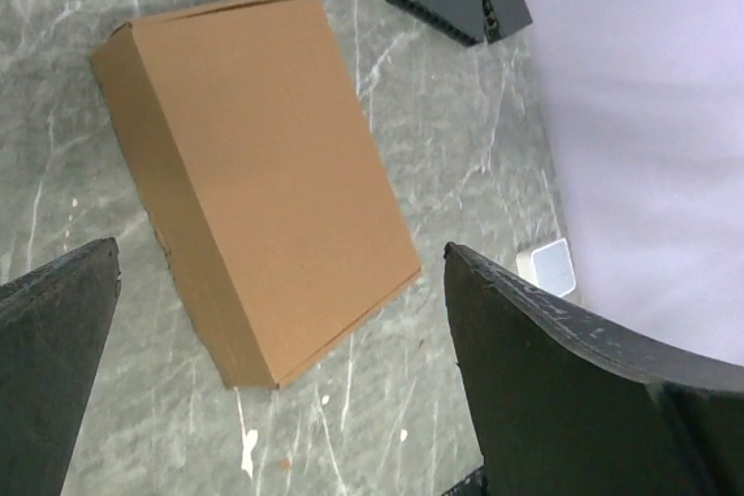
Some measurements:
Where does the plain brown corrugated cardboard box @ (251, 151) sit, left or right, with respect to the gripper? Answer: left
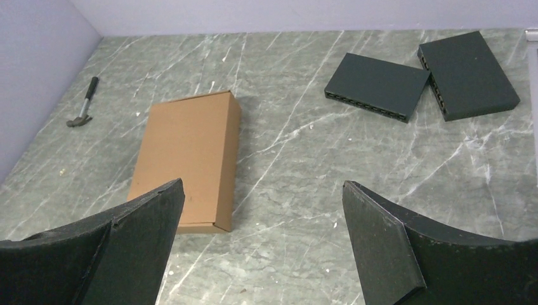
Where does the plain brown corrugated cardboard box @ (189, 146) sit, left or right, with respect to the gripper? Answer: left
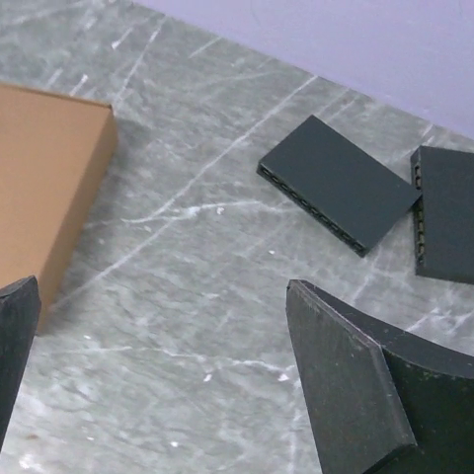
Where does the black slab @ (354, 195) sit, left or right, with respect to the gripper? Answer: right
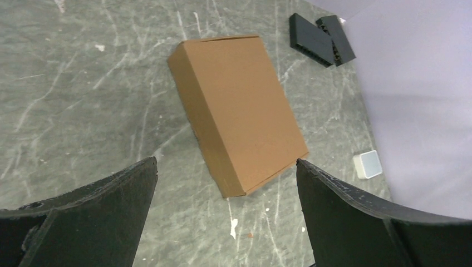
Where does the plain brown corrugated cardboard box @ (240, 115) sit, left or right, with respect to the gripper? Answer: right
